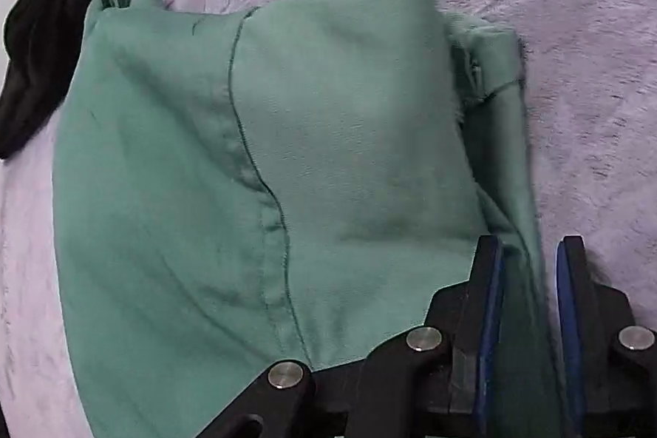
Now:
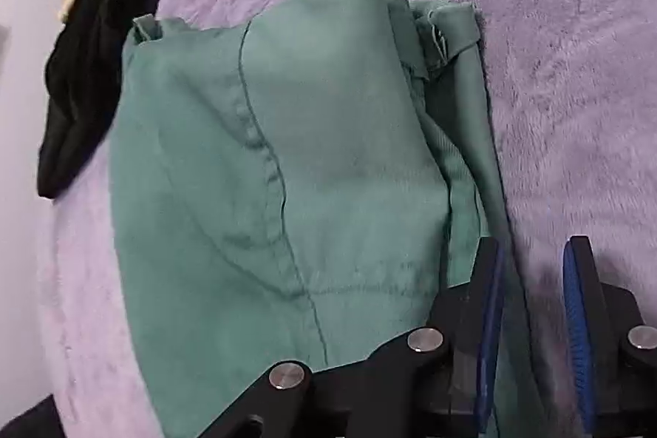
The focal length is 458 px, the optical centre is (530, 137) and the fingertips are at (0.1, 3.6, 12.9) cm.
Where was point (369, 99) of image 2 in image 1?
[389, 139]
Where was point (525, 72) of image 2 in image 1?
[579, 125]
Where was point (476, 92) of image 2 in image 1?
[516, 142]
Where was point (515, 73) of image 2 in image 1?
[566, 124]
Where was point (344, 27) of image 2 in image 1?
[369, 55]
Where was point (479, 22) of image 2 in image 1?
[522, 52]
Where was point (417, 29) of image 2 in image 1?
[449, 54]
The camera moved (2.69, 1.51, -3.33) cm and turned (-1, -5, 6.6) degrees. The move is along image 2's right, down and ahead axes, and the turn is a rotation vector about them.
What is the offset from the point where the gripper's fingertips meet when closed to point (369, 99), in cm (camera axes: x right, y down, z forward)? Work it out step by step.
In image 1: (389, 139)
Lens distortion: small
With the camera's turn undone = (389, 139) rotated by (1, 5, -6.6) degrees = (432, 145)
Shift in x = 432 − 369 = 63 px
Pixels from centre = 432 − 530 = -98 px
Depth = (focal length × move right − pixels from centre × move ahead) / shift = (458 × 2.69 − (-98) × (-3.33)) / 63 = (1232.02 − 326.34) / 63 = 905.68 / 63 = 14.4 cm
Right of the camera ≈ -5.2 cm
Down from the camera ≈ -1.2 cm
From the fingertips = (right, down, depth) − fingertips = (-5.2, -1.2, 14.4) − (0.1, 3.6, 12.9) = (-5.3, -4.8, 1.5) cm
Between the fingers? no
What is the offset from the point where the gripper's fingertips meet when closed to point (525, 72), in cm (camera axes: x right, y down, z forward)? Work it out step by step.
In image 1: (579, 125)
Lens distortion: small
With the camera's turn undone = (579, 125) rotated by (1, 5, -6.6) degrees = (618, 109)
Shift in x = 618 − 525 = 93 px
Pixels from centre = 618 − 530 = 88 px
Depth = (focal length × move right − pixels from centre × move ahead) / shift = (458 × 2.69 − 88 × (-3.33)) / 93 = (1232.02 − (-293.04)) / 93 = 1525.06 / 93 = 16.4 cm
Right of the camera = (x − centre x) × depth / focal length = (525 − 530) × 16.4 / 458 = -0.2 cm
Down from the camera = (y − centre y) × depth / focal length = (72 − 137) × 16.4 / 458 = -2.3 cm
From the fingertips = (right, down, depth) − fingertips = (-0.2, -2.3, 16.4) − (0.1, 3.6, 12.9) = (-0.3, -5.9, 3.5) cm
Between the fingers? no
